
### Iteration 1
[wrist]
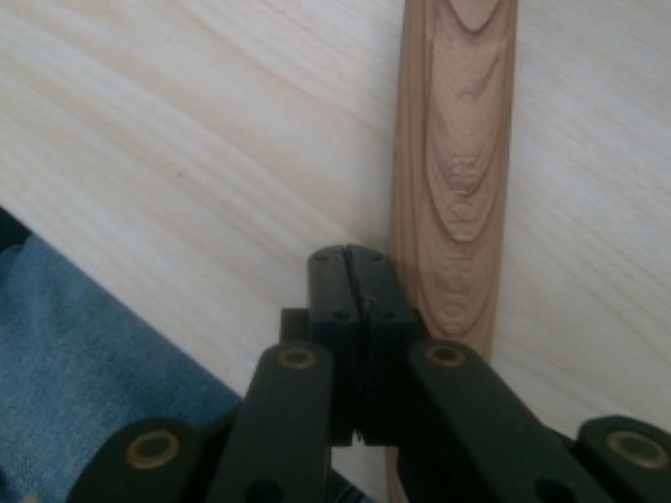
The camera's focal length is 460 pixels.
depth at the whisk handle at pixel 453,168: 4 inches.
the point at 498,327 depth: 5 inches.

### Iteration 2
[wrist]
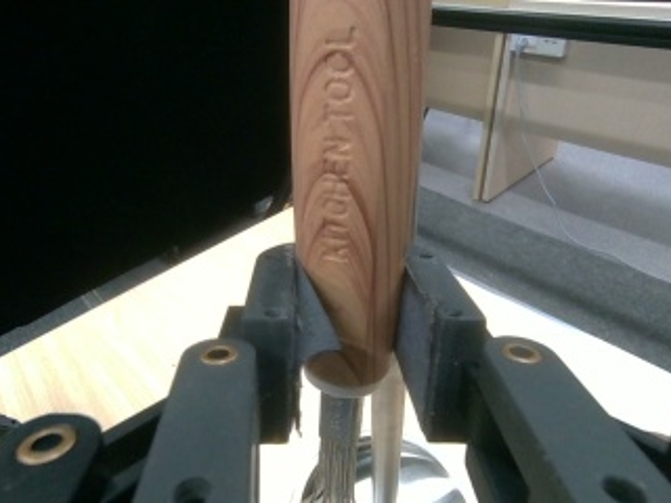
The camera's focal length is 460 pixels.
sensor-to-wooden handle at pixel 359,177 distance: 3 inches.
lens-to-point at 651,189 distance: 84 inches.
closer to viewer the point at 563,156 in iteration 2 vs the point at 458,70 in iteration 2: The point at 458,70 in iteration 2.
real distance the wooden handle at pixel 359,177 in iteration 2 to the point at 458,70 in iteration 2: 76 inches.
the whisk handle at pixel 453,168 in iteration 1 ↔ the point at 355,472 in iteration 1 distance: 3 inches.
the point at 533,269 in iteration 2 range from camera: 69 inches.
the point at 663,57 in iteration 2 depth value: 54 inches.
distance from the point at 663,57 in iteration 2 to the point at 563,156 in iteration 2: 42 inches.
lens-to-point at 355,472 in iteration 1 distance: 4 inches.
